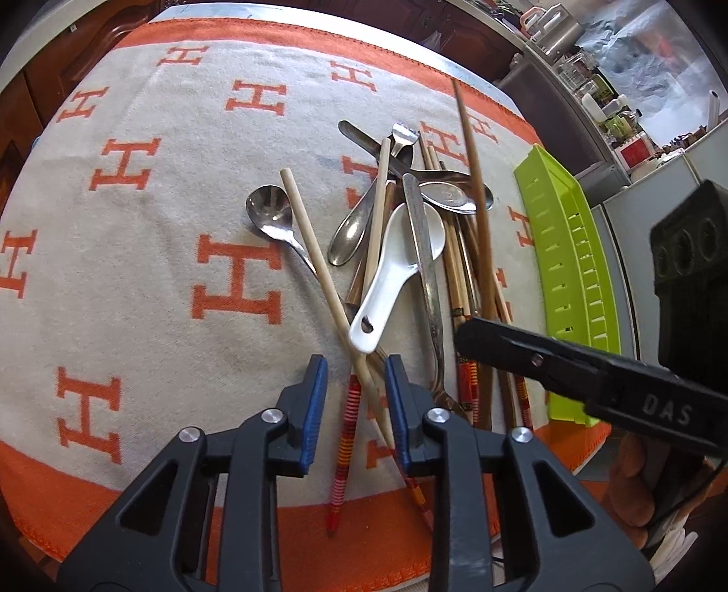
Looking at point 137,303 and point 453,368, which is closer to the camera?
point 137,303

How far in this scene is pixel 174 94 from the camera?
0.145 metres

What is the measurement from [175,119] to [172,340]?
0.153 m

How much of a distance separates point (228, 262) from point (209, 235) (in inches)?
0.77

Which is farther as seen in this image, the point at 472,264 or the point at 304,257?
the point at 472,264

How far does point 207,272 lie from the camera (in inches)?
5.00

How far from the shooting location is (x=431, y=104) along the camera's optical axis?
0.845 feet

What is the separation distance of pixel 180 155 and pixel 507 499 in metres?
0.222

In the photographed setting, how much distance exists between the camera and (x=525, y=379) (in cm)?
18.9

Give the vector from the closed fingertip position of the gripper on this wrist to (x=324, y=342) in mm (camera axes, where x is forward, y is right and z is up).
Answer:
(9, -16, 6)

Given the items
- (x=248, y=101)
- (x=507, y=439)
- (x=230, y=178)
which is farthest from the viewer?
(x=248, y=101)

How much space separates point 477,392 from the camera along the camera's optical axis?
16.1 cm

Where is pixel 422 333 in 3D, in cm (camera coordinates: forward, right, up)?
(16.4, 4.0, -2.8)

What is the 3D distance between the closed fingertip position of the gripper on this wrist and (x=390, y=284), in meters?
0.041

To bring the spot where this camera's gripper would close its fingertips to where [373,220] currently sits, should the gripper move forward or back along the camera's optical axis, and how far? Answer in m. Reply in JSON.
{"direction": "forward", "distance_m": 0.026}

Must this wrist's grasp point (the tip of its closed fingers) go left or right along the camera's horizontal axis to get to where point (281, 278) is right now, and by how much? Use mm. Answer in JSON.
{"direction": "left", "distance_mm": 39}

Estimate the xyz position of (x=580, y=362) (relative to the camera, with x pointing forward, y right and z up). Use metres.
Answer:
(0.072, 0.078, -0.027)

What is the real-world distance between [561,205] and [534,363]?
20.9cm

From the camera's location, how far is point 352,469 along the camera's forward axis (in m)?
0.123

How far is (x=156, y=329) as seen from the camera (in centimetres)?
10.9

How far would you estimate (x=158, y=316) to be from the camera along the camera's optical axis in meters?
0.111

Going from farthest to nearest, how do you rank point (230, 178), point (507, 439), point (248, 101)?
1. point (248, 101)
2. point (230, 178)
3. point (507, 439)

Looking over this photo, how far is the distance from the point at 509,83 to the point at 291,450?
1265 mm

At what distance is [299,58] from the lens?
20.6 centimetres

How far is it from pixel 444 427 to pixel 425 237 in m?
0.125

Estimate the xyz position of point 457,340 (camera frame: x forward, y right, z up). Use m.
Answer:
(0.118, 0.045, -0.024)
